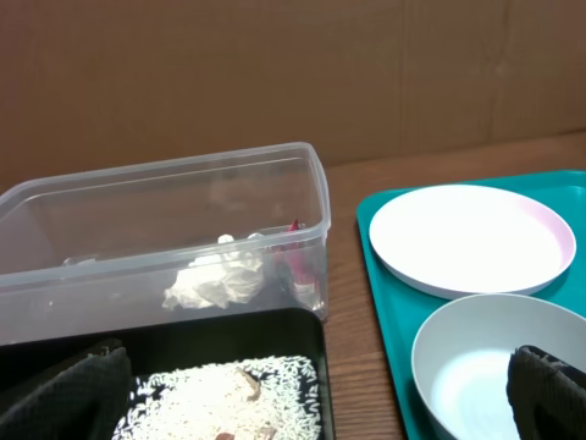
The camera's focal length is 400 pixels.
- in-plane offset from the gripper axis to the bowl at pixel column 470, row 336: 10.3 centimetres to the right / 11.9 centimetres down
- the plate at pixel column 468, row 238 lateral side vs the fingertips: right
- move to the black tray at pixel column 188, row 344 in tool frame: 9.6 centimetres to the left / 13.5 centimetres down / 14.8 centimetres forward
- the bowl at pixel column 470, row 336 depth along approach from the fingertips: 13.9 centimetres
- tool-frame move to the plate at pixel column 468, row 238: 14.8 centimetres to the right / 11.9 centimetres down / 28.0 centimetres forward
